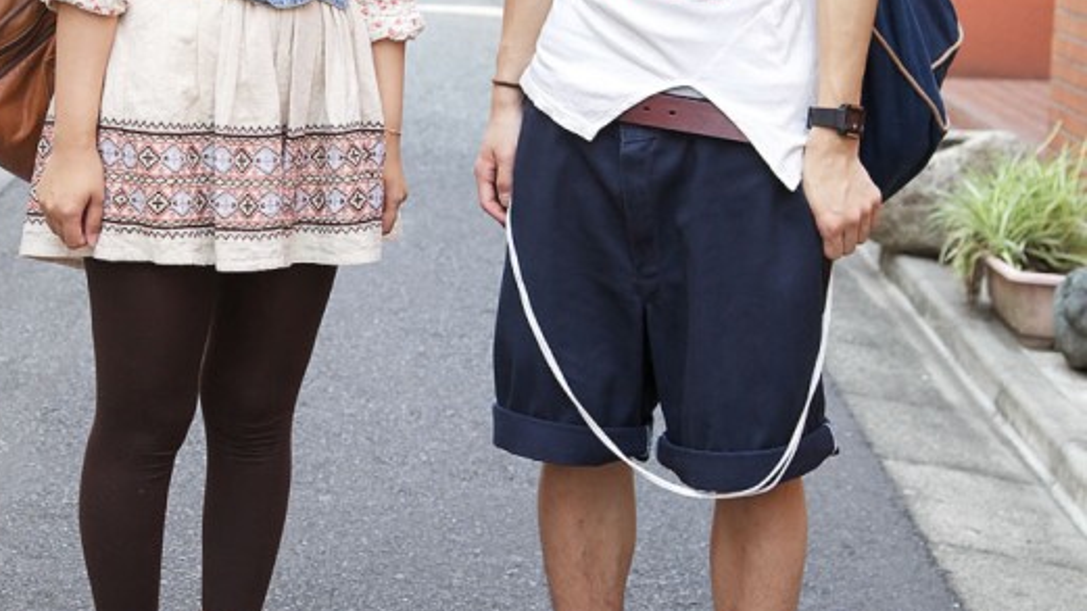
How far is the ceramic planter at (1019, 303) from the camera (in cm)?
611.3
